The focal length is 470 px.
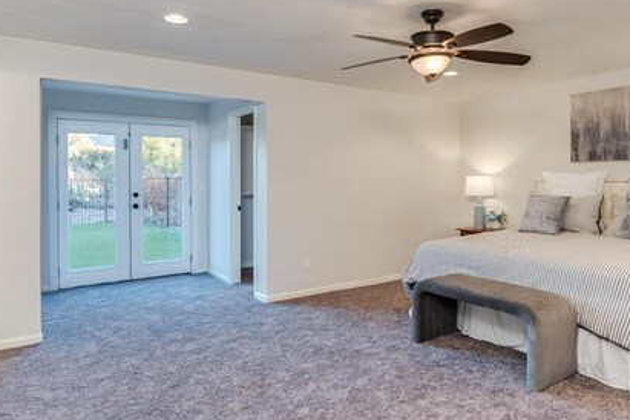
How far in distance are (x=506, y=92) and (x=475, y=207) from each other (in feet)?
4.71

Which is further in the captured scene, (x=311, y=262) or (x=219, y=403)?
(x=311, y=262)

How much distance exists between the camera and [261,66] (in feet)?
14.8

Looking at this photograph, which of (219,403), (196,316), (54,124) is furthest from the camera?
(54,124)

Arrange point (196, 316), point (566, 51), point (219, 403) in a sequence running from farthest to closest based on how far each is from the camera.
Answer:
point (196, 316) > point (566, 51) > point (219, 403)

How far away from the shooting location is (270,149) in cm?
489

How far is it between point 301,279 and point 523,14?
3350 mm

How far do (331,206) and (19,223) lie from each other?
2.80 metres

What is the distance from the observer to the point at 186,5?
9.87 feet

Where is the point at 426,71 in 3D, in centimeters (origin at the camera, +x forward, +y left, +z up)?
(305, -75, 92)

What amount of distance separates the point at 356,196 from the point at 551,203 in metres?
2.11

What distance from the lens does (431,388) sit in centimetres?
278

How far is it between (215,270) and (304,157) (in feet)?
7.33

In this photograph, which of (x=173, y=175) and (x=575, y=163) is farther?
(x=173, y=175)

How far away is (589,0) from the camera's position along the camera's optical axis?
8.66 feet

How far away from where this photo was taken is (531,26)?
3116 mm

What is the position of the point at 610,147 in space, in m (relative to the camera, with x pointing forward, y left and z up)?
(4.38, -2.95, 0.62)

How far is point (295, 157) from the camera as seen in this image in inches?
198

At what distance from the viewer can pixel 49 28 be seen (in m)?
3.54

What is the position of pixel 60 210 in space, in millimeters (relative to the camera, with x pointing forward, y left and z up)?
(5714, 2830, -2)

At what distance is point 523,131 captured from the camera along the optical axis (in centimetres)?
528

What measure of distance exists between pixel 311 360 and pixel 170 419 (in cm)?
100

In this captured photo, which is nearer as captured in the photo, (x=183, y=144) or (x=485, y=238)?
(x=485, y=238)
